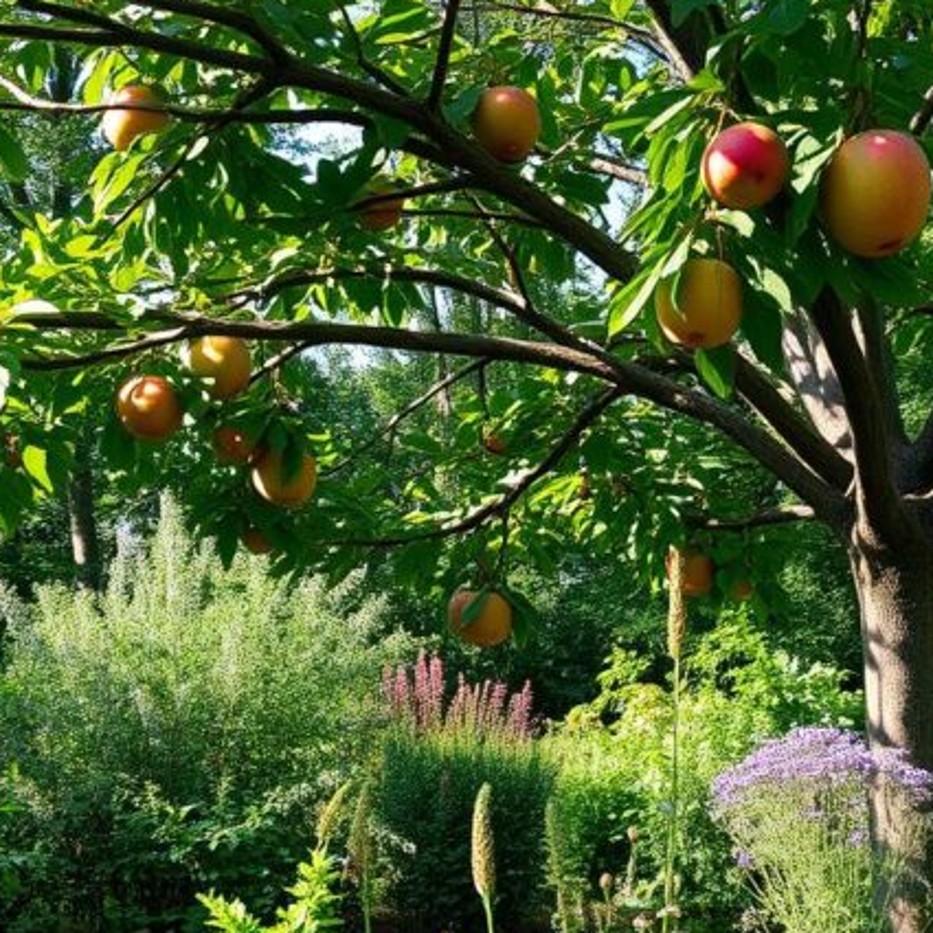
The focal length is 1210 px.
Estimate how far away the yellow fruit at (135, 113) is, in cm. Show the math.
Edges: (101, 132), (161, 98)
True size ≈ 11.9 cm
Size in pixels = √((161 − 101)² + (132 − 98)²) = 69 px
Distance = focal length × true size ÷ size in pixels = 1210 × 11.9 ÷ 69 = 208.7 cm
